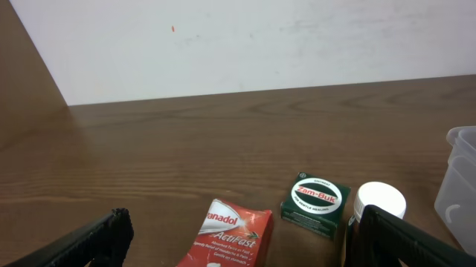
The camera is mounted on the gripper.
<question>how wide would u say the green Zam-Buk box is
(in cm) Reply in plain English.</question>
<answer>Probably around 5.9 cm.</answer>
<question>Looking at this photo, what's the depth of the white cap located at (377, 193) in cm? Reply in plain English.</question>
<answer>Close to 16.7 cm.</answer>
<question>The red Panadol packet is how far from the camera in cm? Reply in plain English.</question>
<answer>That's 22.9 cm.</answer>
<question>How much is the distance from the white cap located at (377, 193) to the green Zam-Buk box located at (313, 205) in cm? Reply in plain English.</question>
<answer>Close to 10.7 cm.</answer>
